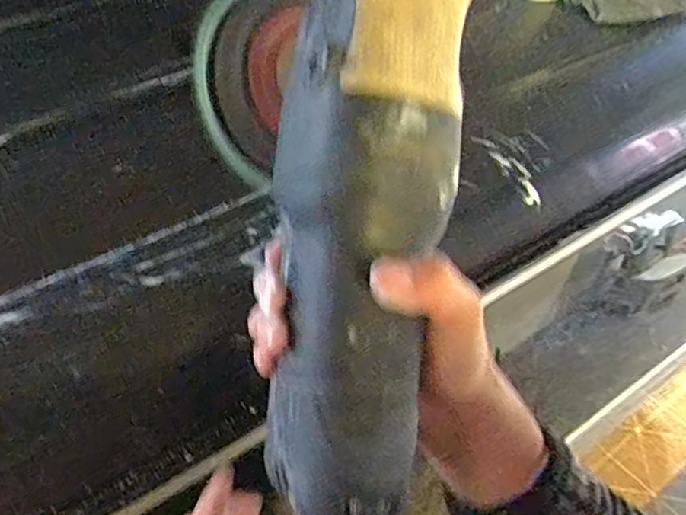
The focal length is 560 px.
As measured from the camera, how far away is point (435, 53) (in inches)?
10.63

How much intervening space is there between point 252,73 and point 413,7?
0.104 metres

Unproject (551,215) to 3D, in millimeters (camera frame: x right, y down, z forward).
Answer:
(415, -87, 1233)

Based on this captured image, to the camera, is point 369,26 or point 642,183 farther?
point 642,183

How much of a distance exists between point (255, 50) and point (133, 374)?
0.219m

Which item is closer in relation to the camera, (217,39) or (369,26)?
(369,26)

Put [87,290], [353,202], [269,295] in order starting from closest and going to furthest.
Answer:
[353,202], [269,295], [87,290]

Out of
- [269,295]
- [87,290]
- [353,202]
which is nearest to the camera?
[353,202]

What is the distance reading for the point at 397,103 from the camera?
0.254m

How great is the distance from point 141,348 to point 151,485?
8.8 centimetres

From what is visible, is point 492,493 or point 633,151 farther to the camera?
point 633,151

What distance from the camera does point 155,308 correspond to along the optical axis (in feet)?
1.207

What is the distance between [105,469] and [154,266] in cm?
13.7

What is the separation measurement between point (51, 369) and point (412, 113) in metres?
0.264

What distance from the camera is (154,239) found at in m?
0.394

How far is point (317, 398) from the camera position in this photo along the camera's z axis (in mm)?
253

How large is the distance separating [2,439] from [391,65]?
303 millimetres

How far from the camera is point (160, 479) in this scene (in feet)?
1.145

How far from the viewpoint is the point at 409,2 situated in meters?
0.260

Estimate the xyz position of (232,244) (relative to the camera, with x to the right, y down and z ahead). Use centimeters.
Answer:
(-8.2, -0.9, 39.8)

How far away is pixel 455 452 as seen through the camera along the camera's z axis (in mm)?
330

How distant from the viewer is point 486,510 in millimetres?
346

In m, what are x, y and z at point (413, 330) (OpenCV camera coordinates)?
(0.030, 0.034, 0.268)
